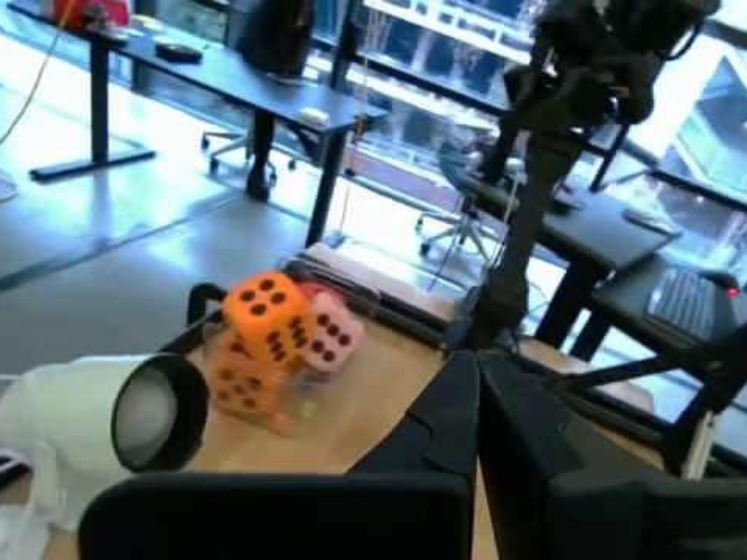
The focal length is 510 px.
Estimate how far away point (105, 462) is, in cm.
42.5
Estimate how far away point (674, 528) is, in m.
0.036
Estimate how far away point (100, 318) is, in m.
2.004
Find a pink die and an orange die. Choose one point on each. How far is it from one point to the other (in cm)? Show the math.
Pink die: pixel (340, 333), depth ≈ 67.8 cm
Orange die: pixel (266, 305), depth ≈ 61.0 cm
Offset across the image ≈ 8.8 cm
Depth offset = 67.8 - 61.0 = 6.8 cm
Straight-line distance = √(offset across the image² + depth offset²) = √(8.8² + 6.8²) = 11.1 cm
